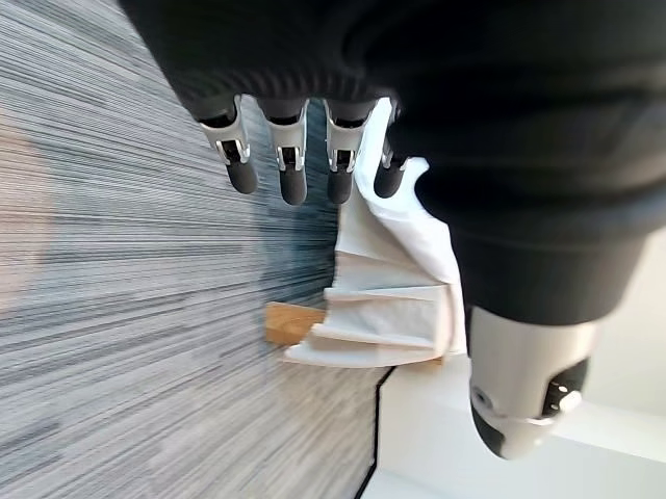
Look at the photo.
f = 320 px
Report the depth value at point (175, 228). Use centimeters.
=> 64.8 centimeters
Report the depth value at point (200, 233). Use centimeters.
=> 69.6 centimeters
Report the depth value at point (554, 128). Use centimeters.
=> 5.4 centimeters
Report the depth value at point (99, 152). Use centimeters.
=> 52.7 centimeters
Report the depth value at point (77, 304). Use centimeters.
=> 51.9 centimeters
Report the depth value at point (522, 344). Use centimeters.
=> 9.1 centimeters
